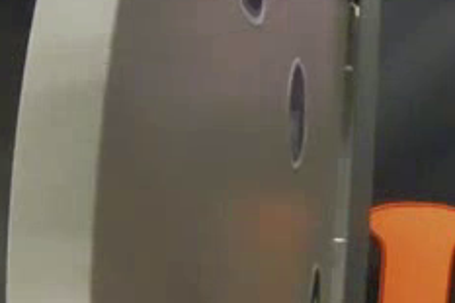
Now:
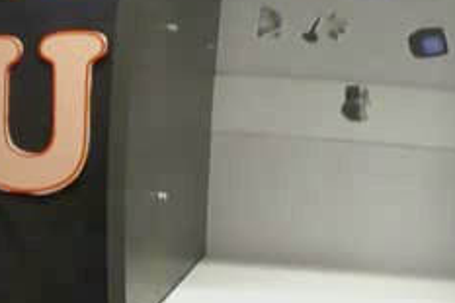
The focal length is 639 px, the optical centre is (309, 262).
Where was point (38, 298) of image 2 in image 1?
out of view
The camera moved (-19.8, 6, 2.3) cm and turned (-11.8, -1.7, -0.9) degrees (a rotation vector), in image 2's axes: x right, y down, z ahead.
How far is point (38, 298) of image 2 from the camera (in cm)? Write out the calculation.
In image 1: out of view, so can't triangulate
Depth ≈ 103.5 cm
